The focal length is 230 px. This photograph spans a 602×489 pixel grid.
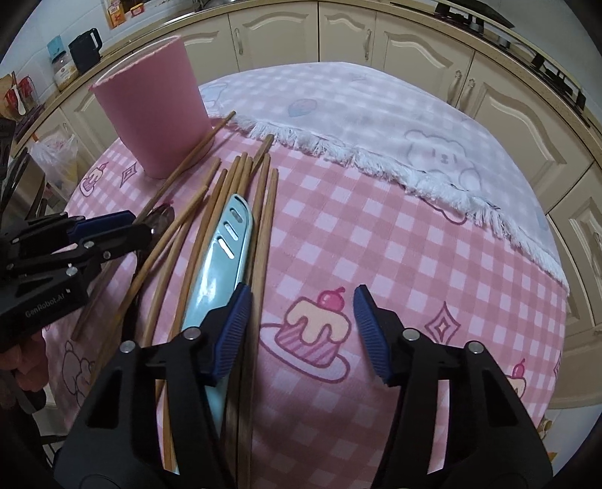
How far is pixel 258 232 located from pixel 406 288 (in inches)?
3.79

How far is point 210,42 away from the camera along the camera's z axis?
2.227 feet

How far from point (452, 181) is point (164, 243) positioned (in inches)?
8.75

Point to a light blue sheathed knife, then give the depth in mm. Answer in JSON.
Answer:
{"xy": [222, 256], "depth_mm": 125}

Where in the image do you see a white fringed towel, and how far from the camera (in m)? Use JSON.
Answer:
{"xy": [376, 113], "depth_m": 0.200}

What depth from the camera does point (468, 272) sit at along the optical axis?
0.12 metres

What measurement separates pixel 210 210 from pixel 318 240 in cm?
7.3

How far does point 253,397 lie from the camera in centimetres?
9.8

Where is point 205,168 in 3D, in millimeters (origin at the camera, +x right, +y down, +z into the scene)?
(-82, -53, 178)

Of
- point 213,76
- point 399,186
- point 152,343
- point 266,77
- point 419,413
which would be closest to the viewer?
point 419,413

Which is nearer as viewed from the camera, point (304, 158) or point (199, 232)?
point (199, 232)

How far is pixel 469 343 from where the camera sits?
0.06 meters

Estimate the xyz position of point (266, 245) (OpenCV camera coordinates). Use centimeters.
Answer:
(-2.2, 0.9, 13.9)

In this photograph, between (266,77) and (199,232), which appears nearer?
(199,232)

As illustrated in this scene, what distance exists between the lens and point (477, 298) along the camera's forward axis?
115 mm

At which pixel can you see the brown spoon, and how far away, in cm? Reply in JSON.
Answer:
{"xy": [162, 220], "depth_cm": 15.4}

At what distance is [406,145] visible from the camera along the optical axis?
0.18m

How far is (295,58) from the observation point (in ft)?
3.05

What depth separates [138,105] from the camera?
11.2 cm

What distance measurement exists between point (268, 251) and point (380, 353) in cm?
8.8

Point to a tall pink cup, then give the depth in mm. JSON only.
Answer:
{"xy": [151, 113], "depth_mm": 122}
